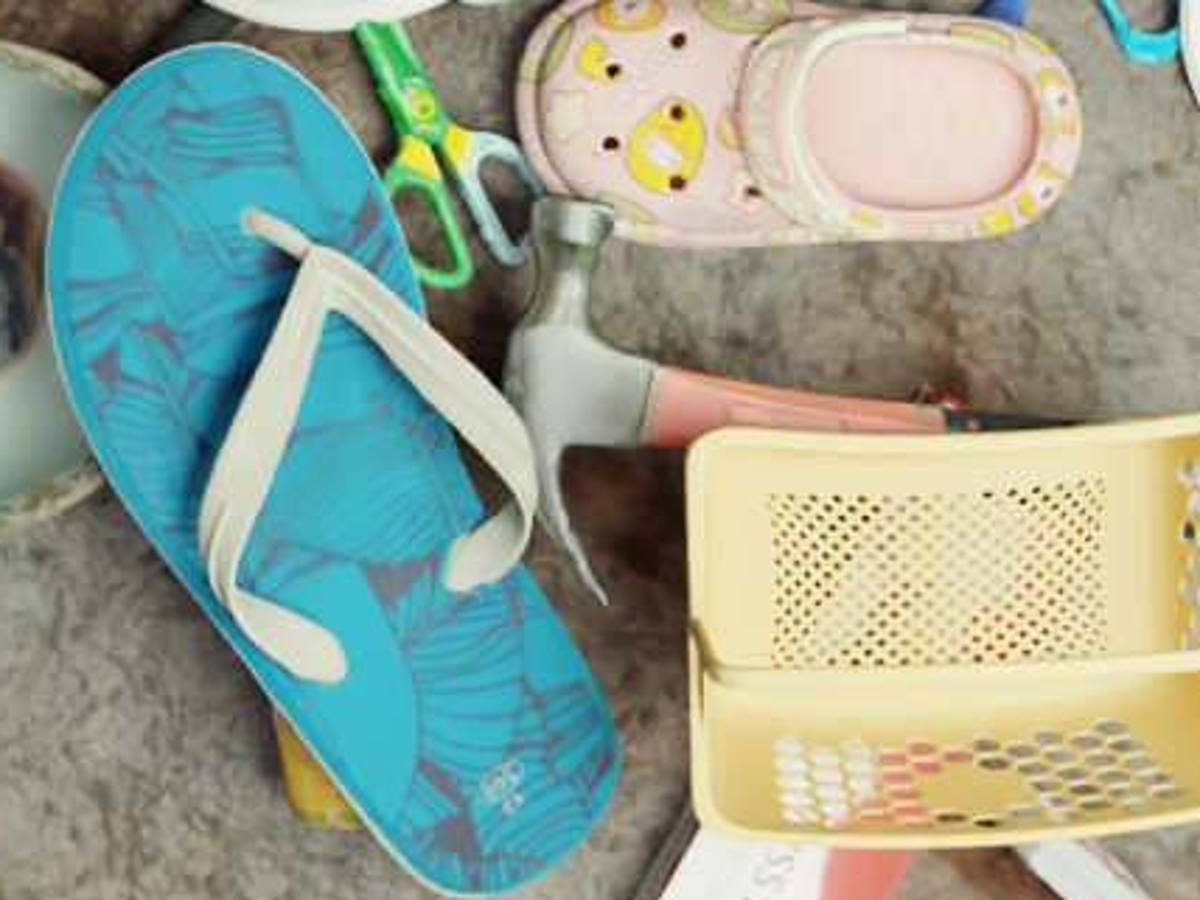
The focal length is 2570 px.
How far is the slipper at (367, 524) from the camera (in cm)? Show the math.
Edges: (109, 94), (555, 869)
True span across the line of sight ≈ 28.0 cm
Span in the image = sqrt((555 - 109)^2 + (869 - 94)^2) = 894 px
Depth = focal length * true span / span in the image = 2570 * 28.0 / 894 = 80.5 cm
